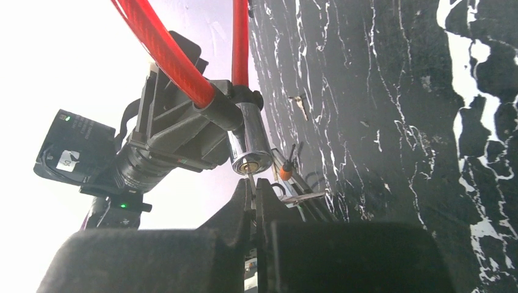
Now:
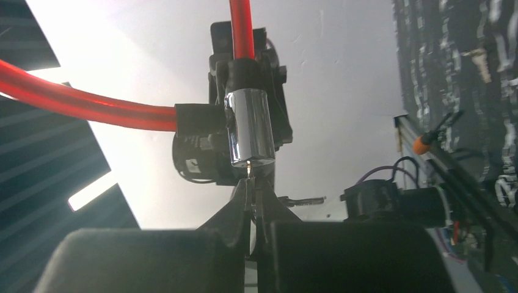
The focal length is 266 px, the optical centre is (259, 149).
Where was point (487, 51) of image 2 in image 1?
[301, 98]
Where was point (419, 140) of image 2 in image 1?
[282, 168]
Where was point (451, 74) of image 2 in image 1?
[290, 114]
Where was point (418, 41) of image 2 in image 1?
[270, 88]
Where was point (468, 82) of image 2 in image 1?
[299, 120]
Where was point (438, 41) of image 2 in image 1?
[280, 89]
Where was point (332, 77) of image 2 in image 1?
hidden
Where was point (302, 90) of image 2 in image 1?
hidden
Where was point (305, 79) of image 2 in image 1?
hidden
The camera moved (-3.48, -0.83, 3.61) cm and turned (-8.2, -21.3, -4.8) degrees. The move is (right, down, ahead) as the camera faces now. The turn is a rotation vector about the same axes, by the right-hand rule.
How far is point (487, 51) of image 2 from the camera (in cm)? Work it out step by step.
Same point in image 1: (301, 98)
Lens distortion: small
Without the rotation = (301, 98) rotated by (8.2, 21.3, 4.8) degrees = (426, 55)
Parallax in x = 426 - 487 = -61 px
Pixels from centre = 426 - 259 = 167 px
Depth = (focal length * move right - pixels from centre * move ahead) / parallax = (266 * (-3.48) - 167 * 3.61) / (-61) = (-925.68 - 602.87) / (-61) = -1528.55 / (-61) = 25.1 cm
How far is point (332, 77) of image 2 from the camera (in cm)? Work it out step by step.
Same point in image 1: hidden, so can't triangulate
Depth by eye ≈ 65.9 cm
